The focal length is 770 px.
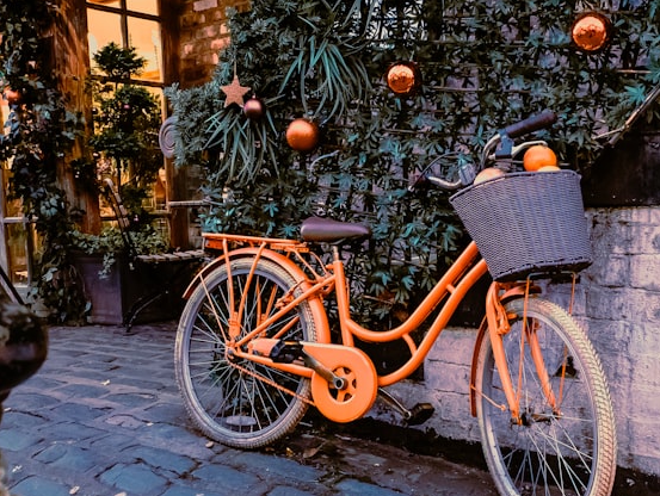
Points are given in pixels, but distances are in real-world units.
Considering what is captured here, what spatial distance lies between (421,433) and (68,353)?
2.96m

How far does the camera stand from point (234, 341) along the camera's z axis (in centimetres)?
346

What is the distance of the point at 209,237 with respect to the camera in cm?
359

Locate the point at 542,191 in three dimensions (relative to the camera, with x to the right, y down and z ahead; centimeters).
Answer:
(65, -17, 230)

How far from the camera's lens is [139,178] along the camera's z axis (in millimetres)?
6963

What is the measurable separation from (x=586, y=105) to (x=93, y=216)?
4.94 m

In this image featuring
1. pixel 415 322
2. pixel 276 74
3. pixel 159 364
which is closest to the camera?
pixel 415 322

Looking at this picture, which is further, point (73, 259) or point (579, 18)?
point (73, 259)

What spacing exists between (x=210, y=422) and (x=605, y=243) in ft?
6.13

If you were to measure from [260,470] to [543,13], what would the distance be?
6.87 ft

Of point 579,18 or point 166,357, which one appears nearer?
point 579,18

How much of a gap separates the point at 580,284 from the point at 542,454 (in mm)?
662

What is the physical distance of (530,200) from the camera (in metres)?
2.30

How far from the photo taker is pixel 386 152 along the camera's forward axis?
10.6 feet

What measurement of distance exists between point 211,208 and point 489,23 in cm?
161

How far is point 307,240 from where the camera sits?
311 cm

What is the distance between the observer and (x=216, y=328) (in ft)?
12.9

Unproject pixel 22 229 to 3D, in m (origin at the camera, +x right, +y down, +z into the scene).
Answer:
(-2.65, -0.15, 6.87)

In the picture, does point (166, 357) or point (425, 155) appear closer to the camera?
point (425, 155)

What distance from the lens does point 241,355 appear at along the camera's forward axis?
3390 millimetres

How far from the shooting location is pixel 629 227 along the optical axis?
272 centimetres

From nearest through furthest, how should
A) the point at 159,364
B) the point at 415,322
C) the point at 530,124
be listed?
the point at 530,124, the point at 415,322, the point at 159,364

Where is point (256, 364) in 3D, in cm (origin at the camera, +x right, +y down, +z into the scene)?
(-34, 54, 353)
